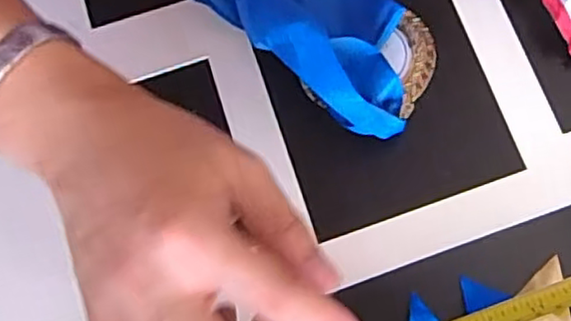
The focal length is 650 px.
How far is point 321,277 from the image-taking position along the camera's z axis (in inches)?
10.39

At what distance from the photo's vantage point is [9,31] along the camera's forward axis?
11.53 inches

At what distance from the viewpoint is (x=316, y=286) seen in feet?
0.849

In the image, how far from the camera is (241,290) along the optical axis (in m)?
0.246

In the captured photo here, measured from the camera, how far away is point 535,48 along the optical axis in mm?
343

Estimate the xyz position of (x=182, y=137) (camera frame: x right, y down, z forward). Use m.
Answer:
(-0.039, -0.008, 0.280)

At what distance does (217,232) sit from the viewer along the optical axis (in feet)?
0.809

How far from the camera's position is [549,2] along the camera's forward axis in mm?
332

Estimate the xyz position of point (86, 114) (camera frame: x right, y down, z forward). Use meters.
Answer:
(-0.075, -0.017, 0.285)

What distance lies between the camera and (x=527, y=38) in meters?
0.346

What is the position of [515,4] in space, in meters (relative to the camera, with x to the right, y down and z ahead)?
(0.129, -0.088, 0.357)

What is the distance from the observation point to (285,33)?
332 millimetres
